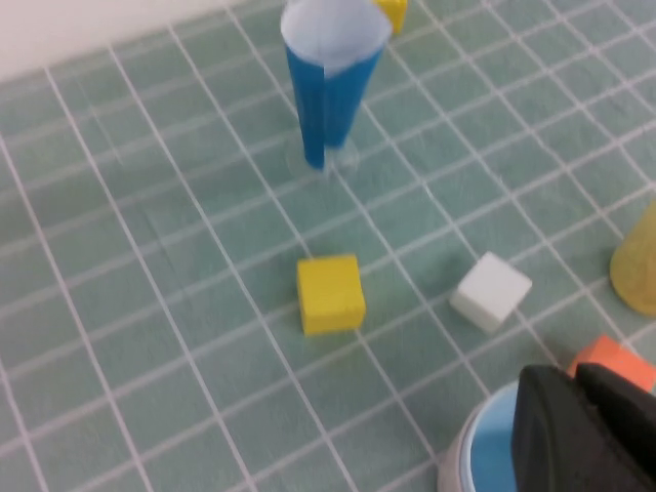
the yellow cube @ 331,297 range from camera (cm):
37.0
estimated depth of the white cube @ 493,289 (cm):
38.6
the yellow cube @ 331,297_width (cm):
3.7
